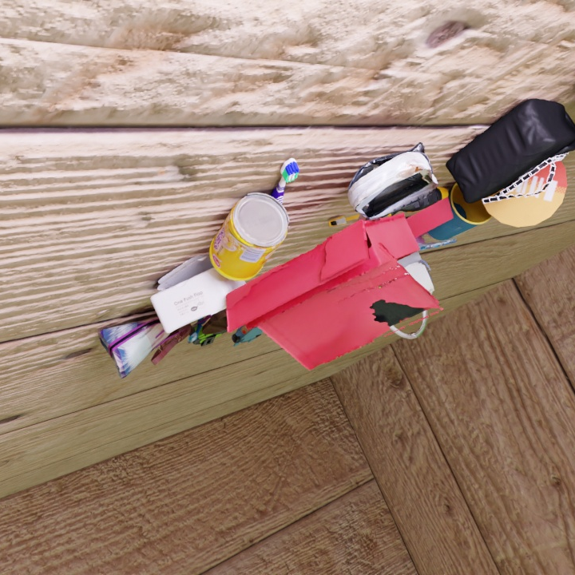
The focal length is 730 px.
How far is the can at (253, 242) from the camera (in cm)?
83.8
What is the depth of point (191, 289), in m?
0.909
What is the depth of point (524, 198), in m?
1.054
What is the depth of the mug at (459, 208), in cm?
119.1
